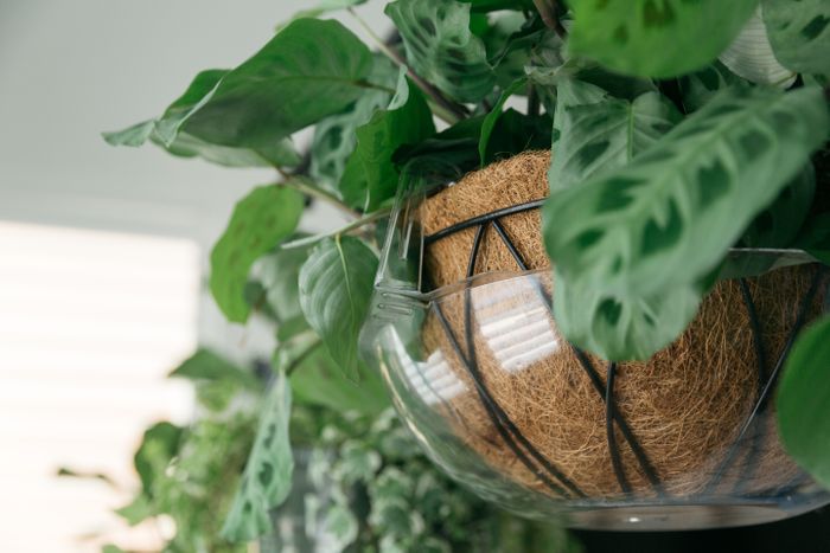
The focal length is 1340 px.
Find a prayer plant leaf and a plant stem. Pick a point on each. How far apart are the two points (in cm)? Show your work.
Prayer plant leaf: pixel (280, 88), depth ≈ 73.7 cm
Plant stem: pixel (422, 84), depth ≈ 80.8 cm
Gap in the image plane ≈ 7.9 cm
Depth gap = 80.8 - 73.7 = 7.1 cm
Straight-line distance = √(gap in the image plane² + depth gap²) = √(7.9² + 7.1²) = 10.6 cm
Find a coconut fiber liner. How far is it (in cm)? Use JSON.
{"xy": [572, 386], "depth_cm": 61.5}
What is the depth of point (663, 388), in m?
0.603
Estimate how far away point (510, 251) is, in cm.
63.3
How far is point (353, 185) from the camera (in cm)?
80.8
